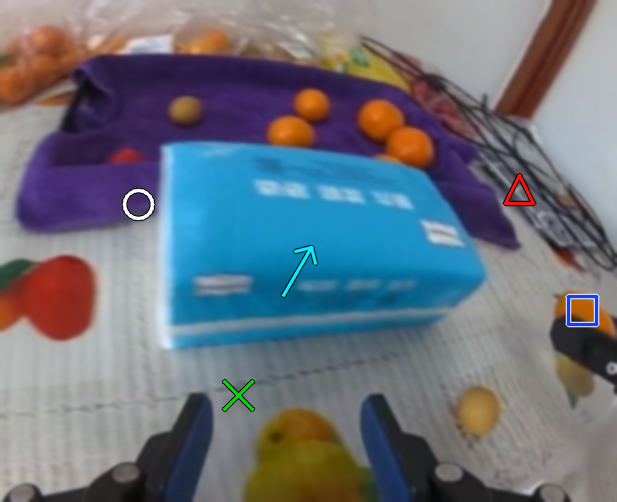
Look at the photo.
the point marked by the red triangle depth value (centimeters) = 38.4
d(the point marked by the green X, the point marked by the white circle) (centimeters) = 11.6
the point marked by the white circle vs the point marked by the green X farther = point marked by the white circle
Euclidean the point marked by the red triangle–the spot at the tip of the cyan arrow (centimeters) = 35.9
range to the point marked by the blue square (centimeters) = 14.3
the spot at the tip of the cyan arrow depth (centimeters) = 14.0
